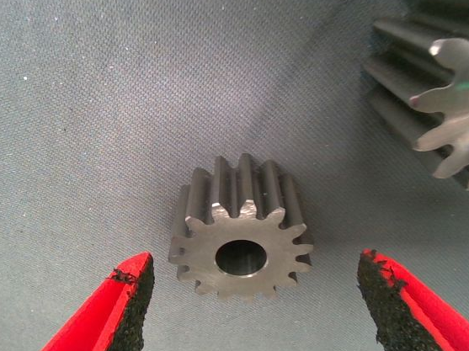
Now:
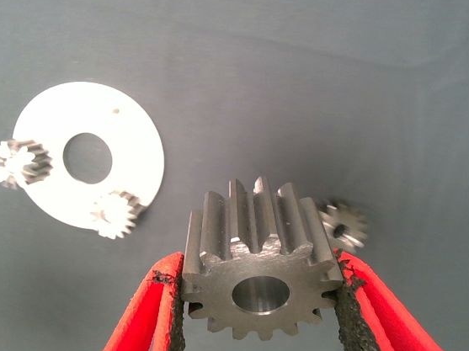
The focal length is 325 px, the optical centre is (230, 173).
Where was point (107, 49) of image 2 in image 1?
out of view
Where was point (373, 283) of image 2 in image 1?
on the gripper
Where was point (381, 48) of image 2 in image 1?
out of view
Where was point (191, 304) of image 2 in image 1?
on the gripper
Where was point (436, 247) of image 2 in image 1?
out of view
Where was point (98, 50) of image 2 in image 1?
out of view
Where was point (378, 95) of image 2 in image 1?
out of view
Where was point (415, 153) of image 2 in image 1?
out of view
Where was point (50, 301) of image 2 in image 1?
out of view
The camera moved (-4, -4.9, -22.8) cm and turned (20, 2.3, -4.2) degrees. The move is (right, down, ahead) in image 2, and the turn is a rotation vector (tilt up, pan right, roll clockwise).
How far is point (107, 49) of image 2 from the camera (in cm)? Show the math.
Same point in image 1: out of view, so can't triangulate
Depth ≈ 28.2 cm
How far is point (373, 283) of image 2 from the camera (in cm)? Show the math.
Same point in image 1: it moves with the camera, so can't triangulate
Depth ≈ 7.5 cm
